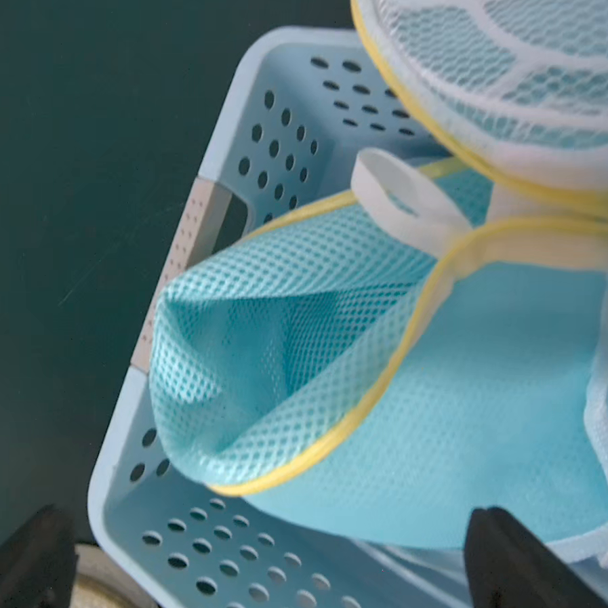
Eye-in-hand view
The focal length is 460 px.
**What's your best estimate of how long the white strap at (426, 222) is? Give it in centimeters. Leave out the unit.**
3.5

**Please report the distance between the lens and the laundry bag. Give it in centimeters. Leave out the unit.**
15.1

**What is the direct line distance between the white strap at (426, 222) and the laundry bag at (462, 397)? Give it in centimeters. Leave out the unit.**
6.1

